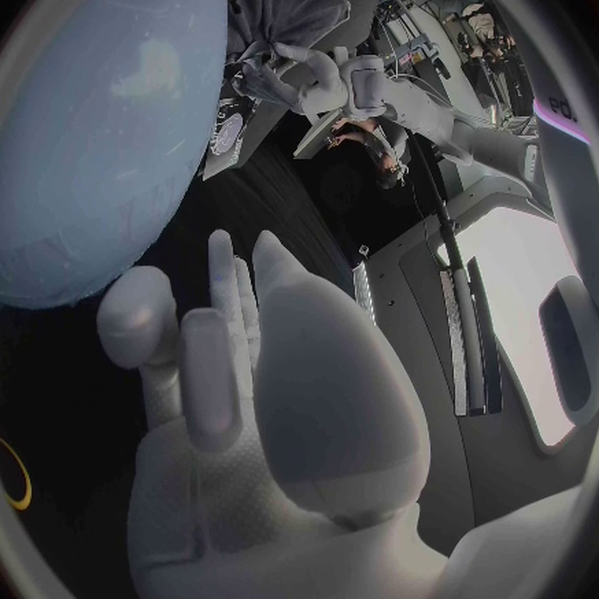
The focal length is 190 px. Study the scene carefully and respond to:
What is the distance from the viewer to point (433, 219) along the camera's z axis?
2.224 meters

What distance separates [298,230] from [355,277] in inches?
61.17

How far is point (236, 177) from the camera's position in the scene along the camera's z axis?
1.181m

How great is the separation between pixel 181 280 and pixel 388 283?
234.4cm

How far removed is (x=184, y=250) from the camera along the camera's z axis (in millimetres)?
666

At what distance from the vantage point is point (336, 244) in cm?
293.3

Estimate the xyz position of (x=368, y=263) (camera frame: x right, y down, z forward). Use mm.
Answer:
(1128, -472, 2914)

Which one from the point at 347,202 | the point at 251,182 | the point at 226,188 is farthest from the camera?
the point at 347,202

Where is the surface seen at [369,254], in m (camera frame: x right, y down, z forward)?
(1.182, -0.614, 2.974)

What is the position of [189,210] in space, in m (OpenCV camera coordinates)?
(-0.518, -0.347, 0.749)

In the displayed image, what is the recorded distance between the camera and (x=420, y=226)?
2.394 meters

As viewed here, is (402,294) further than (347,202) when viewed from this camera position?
No

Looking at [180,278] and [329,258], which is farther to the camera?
[329,258]

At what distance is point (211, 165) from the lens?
384mm

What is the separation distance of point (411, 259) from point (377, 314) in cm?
78.9

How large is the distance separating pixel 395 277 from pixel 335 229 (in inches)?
46.23

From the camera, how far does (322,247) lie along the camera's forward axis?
222.7cm

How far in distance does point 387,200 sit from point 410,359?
1979mm

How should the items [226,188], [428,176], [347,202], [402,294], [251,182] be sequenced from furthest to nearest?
[347,202] → [402,294] → [251,182] → [226,188] → [428,176]

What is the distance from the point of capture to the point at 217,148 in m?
0.353

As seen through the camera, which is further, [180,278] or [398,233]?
[398,233]

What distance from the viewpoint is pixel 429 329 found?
1.486 m

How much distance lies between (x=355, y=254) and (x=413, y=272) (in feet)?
3.749
